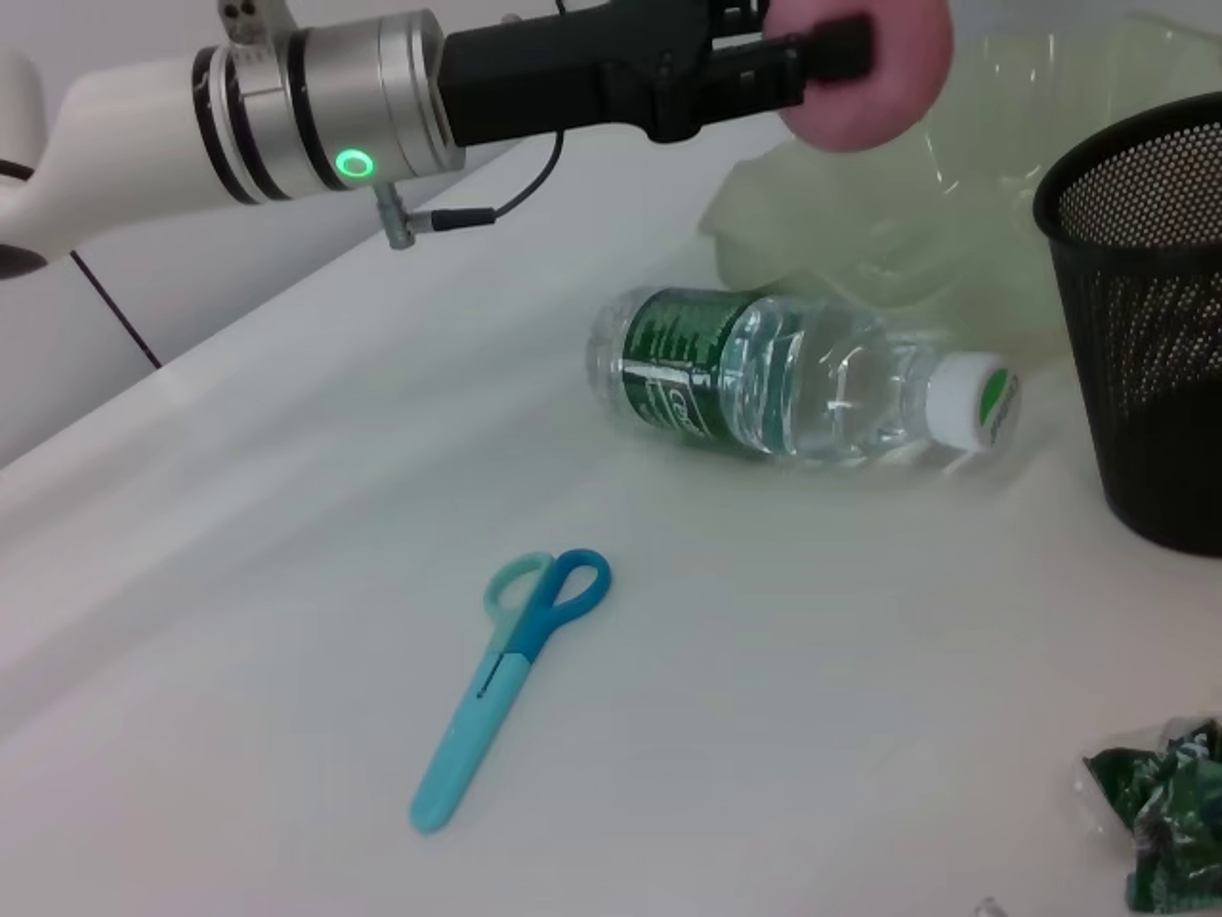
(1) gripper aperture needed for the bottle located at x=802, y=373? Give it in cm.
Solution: That'd be about 6.1 centimeters.
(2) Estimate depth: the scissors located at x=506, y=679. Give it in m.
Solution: The camera is 0.402 meters from the scissors located at x=506, y=679.
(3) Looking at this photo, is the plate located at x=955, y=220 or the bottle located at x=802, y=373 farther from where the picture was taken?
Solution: The plate is more distant.
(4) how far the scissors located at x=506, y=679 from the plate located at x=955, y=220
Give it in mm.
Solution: About 301 millimeters, straight-line.
